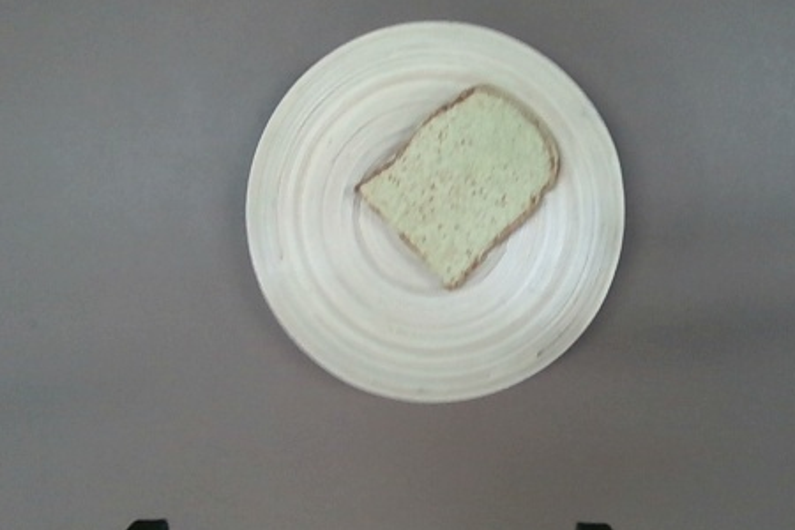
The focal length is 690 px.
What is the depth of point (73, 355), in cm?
62.4
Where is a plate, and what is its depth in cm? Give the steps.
Position in the image: (348, 292)
Edge pixels: (434, 22), (434, 401)
Size in the image = 401 − 22 = 379 px
Physical size ≈ 30.7 cm
Distance = focal length × physical size / size in the image = 690 × 30.7 / 379 = 55.9 cm
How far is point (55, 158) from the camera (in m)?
0.59
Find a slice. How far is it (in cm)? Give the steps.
Position in the image: (474, 172)
Edge pixels: (405, 239), (534, 116)
Size in the image = √((534 − 405)² + (239 − 116)²) = 178 px
Physical size ≈ 14.0 cm
Distance = focal length × physical size / size in the image = 690 × 14.0 / 178 = 54.3 cm
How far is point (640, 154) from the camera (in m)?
0.57
